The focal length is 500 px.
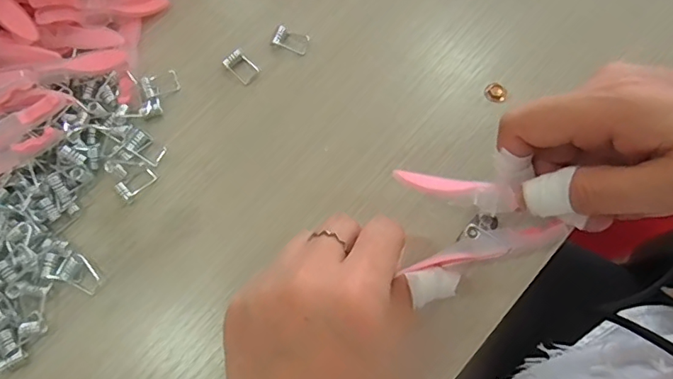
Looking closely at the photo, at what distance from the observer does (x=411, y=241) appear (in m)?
0.26

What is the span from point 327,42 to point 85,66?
0.495 feet

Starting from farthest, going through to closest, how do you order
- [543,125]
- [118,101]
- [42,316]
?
[118,101] → [42,316] → [543,125]

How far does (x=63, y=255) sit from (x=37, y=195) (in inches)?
1.50

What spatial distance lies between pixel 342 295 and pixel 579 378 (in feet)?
0.81

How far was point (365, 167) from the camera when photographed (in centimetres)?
28.1

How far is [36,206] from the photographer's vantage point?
0.27m

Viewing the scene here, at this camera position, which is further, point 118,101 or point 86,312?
point 118,101

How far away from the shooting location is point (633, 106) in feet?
0.63

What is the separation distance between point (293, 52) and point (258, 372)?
190 millimetres

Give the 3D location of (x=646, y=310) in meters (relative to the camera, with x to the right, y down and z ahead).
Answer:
(0.243, 0.095, 0.412)

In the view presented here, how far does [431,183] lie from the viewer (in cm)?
23.5

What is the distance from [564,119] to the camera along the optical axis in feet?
0.69

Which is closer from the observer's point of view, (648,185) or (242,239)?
(648,185)

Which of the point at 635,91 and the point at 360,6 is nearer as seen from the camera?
the point at 635,91

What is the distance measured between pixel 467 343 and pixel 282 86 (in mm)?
174

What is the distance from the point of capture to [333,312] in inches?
7.43

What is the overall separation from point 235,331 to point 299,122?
0.13 metres

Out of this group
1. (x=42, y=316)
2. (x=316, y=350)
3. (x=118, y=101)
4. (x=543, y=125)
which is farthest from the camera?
(x=118, y=101)

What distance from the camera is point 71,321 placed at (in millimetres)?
266

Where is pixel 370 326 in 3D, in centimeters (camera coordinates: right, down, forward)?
(1.3, 5.1, 19.0)

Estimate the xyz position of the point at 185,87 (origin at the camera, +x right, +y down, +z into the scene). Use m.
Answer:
(-0.095, -0.064, 0.305)

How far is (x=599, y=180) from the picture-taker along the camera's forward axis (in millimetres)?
204
